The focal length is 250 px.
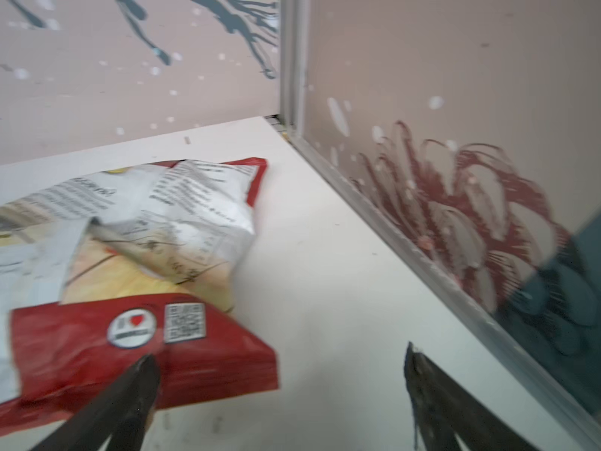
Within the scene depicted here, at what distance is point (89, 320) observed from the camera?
0.318 ft

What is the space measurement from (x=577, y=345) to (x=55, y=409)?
322 millimetres

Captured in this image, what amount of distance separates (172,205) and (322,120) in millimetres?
301

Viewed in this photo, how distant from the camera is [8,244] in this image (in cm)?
10.6

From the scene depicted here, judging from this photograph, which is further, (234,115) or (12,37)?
(234,115)

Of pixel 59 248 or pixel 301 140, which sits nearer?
pixel 59 248

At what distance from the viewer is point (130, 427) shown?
0.08 meters

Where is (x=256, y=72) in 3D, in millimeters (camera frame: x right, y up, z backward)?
(-79, 253, -440)

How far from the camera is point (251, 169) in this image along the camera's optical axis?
26.2 cm

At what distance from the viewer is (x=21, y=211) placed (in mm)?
136

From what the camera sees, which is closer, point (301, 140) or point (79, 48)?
point (79, 48)

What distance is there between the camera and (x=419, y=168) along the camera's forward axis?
0.27 meters

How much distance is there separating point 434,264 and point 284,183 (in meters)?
0.20

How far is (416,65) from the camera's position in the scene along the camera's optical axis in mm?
242

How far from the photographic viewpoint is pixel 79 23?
302 mm

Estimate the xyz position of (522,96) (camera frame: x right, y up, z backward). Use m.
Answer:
(0.149, 0.081, -0.180)

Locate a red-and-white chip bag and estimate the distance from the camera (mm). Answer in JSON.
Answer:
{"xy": [120, 273], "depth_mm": 111}

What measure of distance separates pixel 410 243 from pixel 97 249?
1.023ft
